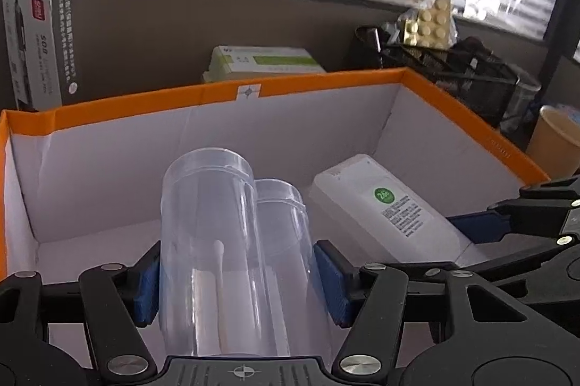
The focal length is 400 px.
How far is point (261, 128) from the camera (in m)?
0.25
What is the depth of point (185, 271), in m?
0.10
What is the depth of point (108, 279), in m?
0.09
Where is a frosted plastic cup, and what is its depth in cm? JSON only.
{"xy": [213, 302], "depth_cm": 9.5}
